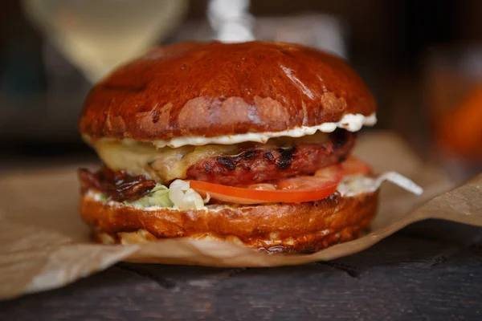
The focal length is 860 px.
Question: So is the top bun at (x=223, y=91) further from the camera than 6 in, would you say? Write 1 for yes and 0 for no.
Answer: 1

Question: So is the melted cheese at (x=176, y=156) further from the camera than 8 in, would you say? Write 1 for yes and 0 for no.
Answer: 1

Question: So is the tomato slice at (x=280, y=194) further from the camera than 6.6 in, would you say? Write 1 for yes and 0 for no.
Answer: 1

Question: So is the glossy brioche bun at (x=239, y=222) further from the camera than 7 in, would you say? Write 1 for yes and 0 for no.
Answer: 1

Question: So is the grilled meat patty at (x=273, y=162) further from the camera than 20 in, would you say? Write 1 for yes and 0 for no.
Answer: 0

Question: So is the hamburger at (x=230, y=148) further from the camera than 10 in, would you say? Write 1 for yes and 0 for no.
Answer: 1

